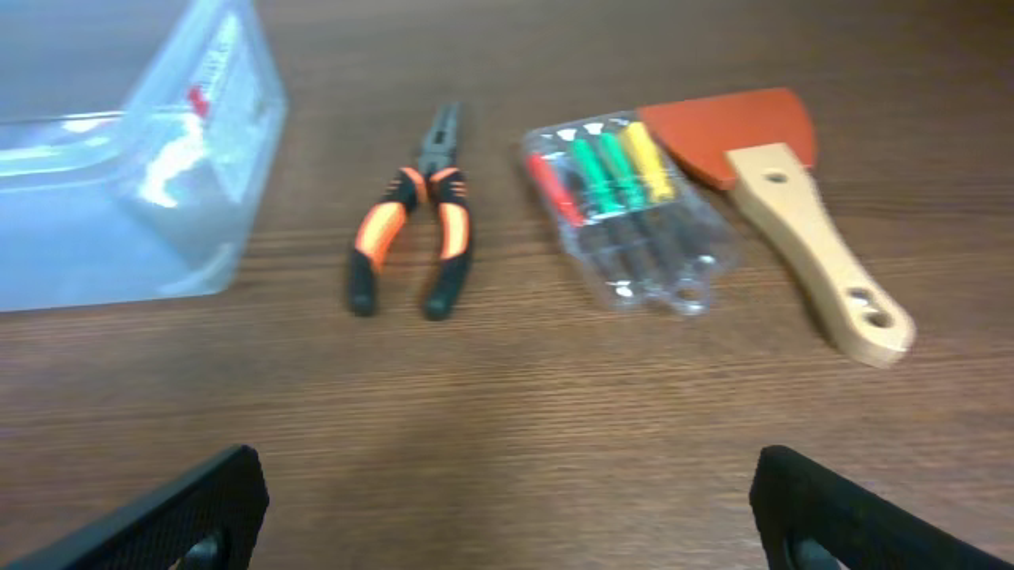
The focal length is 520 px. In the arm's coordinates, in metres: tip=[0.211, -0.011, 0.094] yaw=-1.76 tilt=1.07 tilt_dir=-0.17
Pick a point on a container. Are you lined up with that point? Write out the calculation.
Container: at (143, 100)
Going straight down, the gripper lands at: (513, 565)
Gap right in the image ~ -0.140 m
Gap up in the image ~ 0.144 m
Image right, in the arm's axes = (cos(yaw), sin(yaw)) = (cos(-1.76), sin(-1.76)) = (-0.188, -0.982)
Image up, in the arm's axes = (-sin(yaw), cos(yaw)) = (0.982, -0.188)
Move = gap right * image right + gap up * image up = -0.140 * (-0.188, -0.982) + 0.144 * (0.982, -0.188) = (0.168, 0.110) m
New position = tip + move = (0.211, -0.011) + (0.168, 0.110) = (0.379, 0.099) m
Length of the move = sqrt(0.168**2 + 0.110**2) = 0.201 m
Lined up (within 0.02 m)? 0.201 >= 0.02, so no
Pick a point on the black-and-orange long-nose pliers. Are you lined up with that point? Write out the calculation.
Black-and-orange long-nose pliers: at (428, 182)
Going straight down, the gripper lands at: (513, 565)
Gap right in the image ~ -0.045 m
Gap up in the image ~ 0.188 m
Image right, in the arm's axes = (cos(yaw), sin(yaw)) = (cos(-1.76), sin(-1.76)) = (-0.188, -0.982)
Image up, in the arm's axes = (-sin(yaw), cos(yaw)) = (0.982, -0.188)
Move = gap right * image right + gap up * image up = -0.045 * (-0.188, -0.982) + 0.188 * (0.982, -0.188) = (0.193, 0.009) m
New position = tip + move = (0.211, -0.011) + (0.193, 0.009) = (0.404, -0.002) m
Length of the move = sqrt(0.193**2 + 0.009**2) = 0.193 m
Lined up (within 0.02 m)? 0.193 >= 0.02, so no
